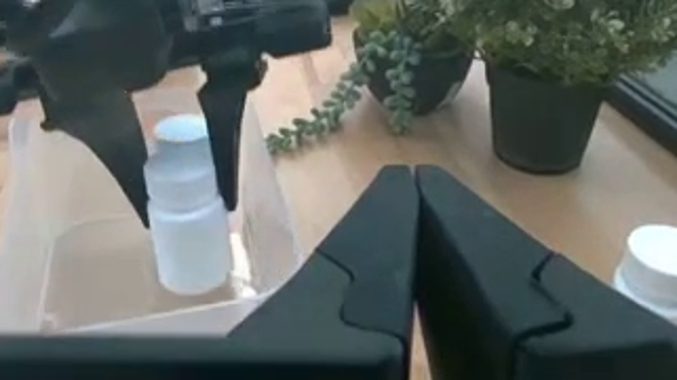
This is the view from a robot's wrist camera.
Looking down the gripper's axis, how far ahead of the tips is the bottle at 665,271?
14.7 cm
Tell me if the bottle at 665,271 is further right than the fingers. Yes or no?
Yes
